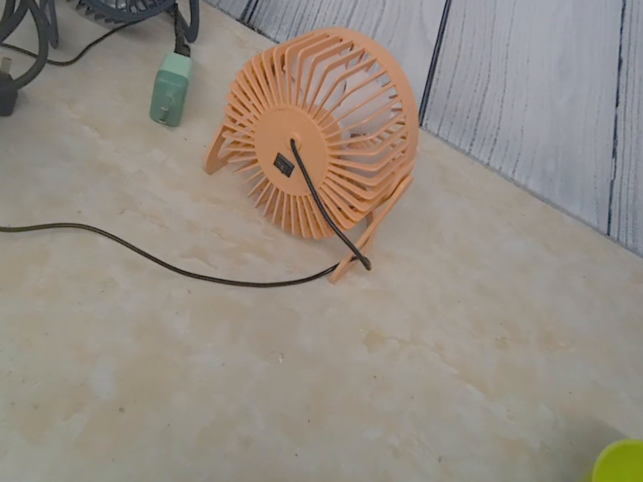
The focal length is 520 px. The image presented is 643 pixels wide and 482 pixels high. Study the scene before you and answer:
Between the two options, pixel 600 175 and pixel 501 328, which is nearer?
pixel 501 328

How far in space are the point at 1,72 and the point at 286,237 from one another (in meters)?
0.24

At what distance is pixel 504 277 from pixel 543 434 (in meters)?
0.13

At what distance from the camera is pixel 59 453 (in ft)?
0.84

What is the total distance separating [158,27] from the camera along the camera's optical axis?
49.7 cm

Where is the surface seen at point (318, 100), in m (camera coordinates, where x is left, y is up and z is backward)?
(0.004, 0.086, -0.340)

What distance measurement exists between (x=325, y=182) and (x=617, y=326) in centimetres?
30.0

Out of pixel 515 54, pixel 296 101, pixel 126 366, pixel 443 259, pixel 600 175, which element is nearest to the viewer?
pixel 126 366

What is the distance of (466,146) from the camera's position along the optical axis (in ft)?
1.94

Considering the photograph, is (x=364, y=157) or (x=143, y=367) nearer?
(x=143, y=367)

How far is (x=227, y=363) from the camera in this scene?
322 mm

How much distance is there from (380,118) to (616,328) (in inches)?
11.46

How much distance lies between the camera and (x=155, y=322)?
318 millimetres

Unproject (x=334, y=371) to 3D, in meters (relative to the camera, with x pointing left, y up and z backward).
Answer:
(-0.006, -0.080, -0.349)

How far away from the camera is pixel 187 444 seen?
285mm

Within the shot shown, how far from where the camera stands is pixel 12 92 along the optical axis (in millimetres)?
347

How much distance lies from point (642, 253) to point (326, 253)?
0.38 m

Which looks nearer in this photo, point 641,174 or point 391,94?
point 391,94

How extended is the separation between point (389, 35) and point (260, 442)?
410 mm

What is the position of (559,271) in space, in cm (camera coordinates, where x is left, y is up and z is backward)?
(-21.0, -2.4, -50.2)

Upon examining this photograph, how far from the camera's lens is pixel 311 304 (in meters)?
0.37

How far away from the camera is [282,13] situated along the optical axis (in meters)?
0.57

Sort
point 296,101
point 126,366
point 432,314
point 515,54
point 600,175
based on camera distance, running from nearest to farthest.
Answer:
point 126,366
point 296,101
point 432,314
point 515,54
point 600,175
